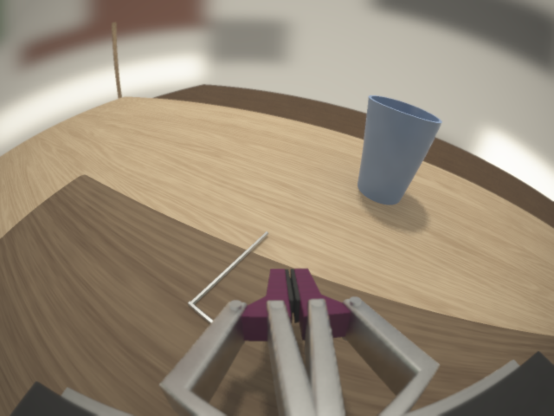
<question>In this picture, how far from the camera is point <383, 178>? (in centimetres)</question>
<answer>about 21 centimetres</answer>
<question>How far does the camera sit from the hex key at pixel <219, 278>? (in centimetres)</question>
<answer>about 15 centimetres</answer>
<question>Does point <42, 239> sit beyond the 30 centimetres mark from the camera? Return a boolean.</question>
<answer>false</answer>
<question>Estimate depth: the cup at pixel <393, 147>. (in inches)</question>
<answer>about 7 inches</answer>
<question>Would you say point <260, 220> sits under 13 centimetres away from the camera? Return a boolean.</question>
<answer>false</answer>
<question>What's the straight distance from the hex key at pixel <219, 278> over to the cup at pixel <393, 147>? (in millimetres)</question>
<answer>about 180 millimetres</answer>
